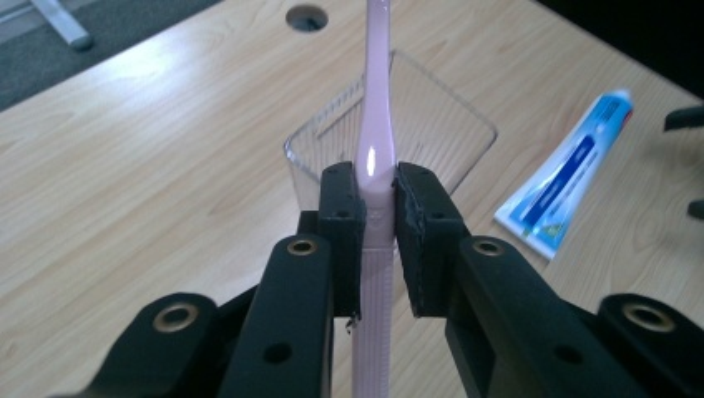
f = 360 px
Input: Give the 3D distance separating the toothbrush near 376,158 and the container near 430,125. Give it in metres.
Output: It's about 0.184 m.
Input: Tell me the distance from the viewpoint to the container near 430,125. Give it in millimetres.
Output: About 267 mm.
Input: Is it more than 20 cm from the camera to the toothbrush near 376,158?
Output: Nope
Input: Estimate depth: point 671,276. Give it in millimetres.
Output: The camera is 311 mm from point 671,276.
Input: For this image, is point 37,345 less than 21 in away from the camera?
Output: Yep
